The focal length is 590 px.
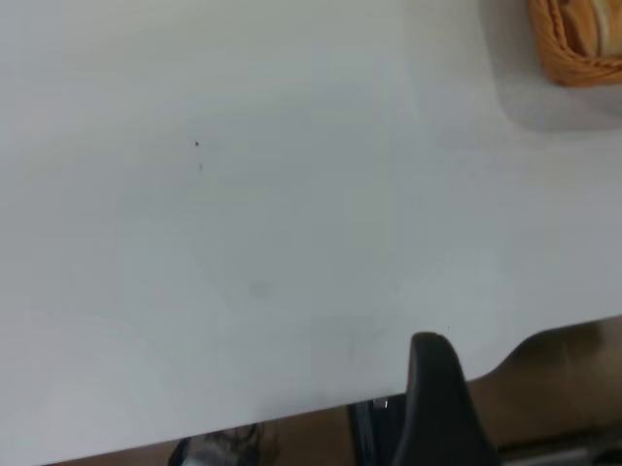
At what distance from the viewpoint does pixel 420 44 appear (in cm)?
50.6

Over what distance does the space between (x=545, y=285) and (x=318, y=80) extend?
0.815 feet

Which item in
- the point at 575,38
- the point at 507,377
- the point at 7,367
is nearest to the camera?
the point at 575,38

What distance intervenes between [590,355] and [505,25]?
0.904 metres

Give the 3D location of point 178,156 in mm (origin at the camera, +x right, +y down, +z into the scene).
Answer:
(-117, -70, 500)

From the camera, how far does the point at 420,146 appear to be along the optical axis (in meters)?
0.487

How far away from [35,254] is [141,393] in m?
0.146

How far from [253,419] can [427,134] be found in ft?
0.870

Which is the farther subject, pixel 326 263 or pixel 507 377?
pixel 507 377

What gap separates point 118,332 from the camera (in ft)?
1.550

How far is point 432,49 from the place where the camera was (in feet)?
1.655

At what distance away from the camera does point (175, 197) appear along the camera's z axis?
1.617 ft

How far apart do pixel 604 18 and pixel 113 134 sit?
1.294 feet

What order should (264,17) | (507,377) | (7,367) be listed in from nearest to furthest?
1. (7,367)
2. (264,17)
3. (507,377)

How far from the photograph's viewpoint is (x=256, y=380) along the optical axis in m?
0.457

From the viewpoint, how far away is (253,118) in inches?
19.79

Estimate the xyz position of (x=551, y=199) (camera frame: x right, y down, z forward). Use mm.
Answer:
(183, -32, 470)

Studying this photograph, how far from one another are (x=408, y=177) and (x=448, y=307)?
109 mm

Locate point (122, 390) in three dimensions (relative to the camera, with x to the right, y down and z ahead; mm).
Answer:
(-150, 117, 463)

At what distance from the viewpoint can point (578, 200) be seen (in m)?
0.469

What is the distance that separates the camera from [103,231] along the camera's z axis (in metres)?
0.491

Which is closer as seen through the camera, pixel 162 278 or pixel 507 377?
pixel 162 278

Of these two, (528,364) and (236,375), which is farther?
(528,364)
